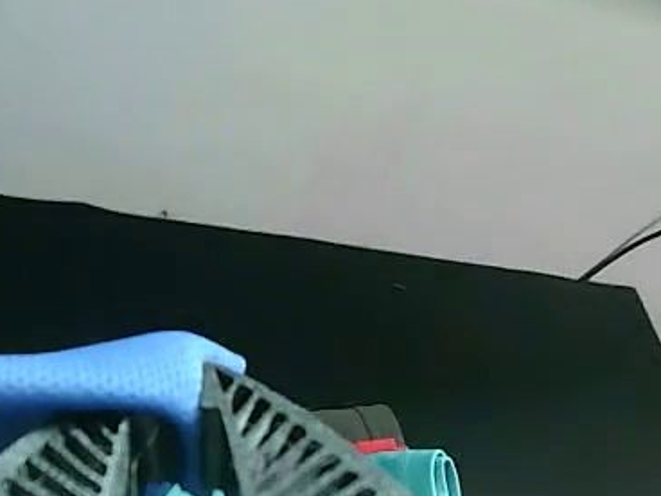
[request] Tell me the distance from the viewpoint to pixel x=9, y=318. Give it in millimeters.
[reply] 400 mm
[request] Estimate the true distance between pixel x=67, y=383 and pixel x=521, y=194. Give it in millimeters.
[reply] 452 mm
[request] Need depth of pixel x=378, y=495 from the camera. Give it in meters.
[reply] 0.099 m
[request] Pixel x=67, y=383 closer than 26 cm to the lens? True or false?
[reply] true
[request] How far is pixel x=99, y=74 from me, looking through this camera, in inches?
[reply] 15.6 in
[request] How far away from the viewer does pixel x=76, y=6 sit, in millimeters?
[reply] 362 mm
